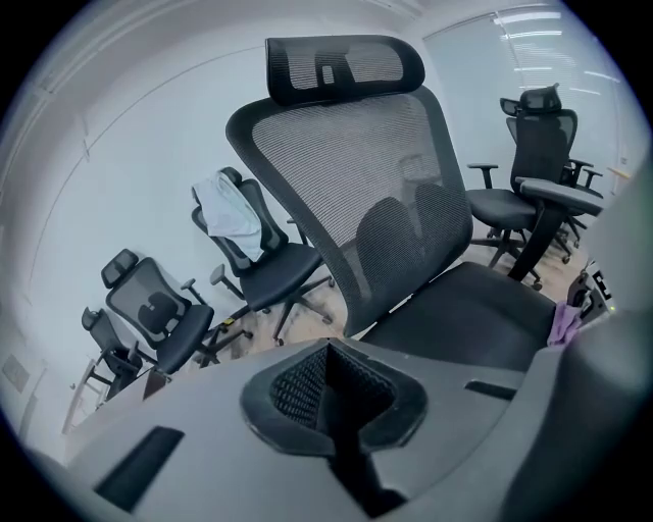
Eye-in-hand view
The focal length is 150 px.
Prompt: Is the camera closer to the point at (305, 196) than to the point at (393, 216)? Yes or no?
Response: yes

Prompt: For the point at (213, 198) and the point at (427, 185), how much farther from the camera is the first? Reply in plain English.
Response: It's 52.4 centimetres farther away.

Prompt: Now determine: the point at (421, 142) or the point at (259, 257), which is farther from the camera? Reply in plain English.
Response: The point at (259, 257) is deeper.

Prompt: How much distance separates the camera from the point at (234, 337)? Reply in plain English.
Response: The depth is 104.7 centimetres.

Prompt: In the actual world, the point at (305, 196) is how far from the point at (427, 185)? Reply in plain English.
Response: approx 27.6 centimetres

